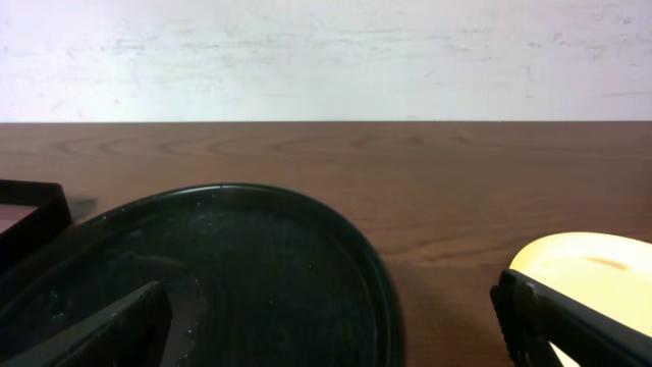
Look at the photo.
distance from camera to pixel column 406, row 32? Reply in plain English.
The camera is separated from pixel column 406, row 32 by 52 cm.
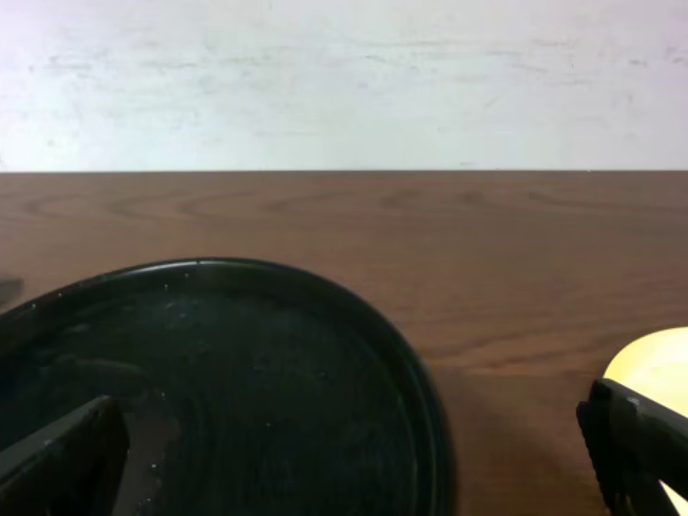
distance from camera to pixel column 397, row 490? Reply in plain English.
The camera is separated from pixel column 397, row 490 by 25 cm.
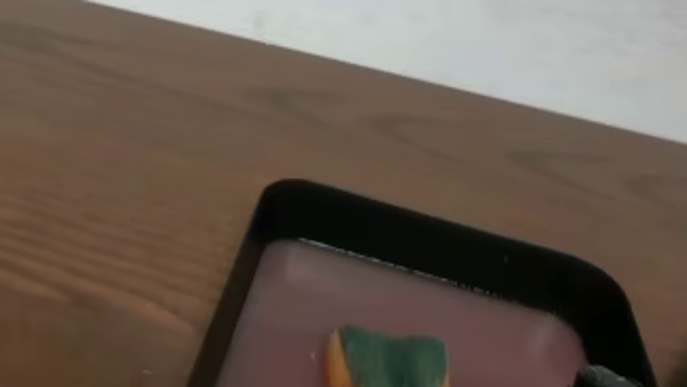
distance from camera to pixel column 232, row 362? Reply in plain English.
The camera is separated from pixel column 232, row 362 by 30 cm.
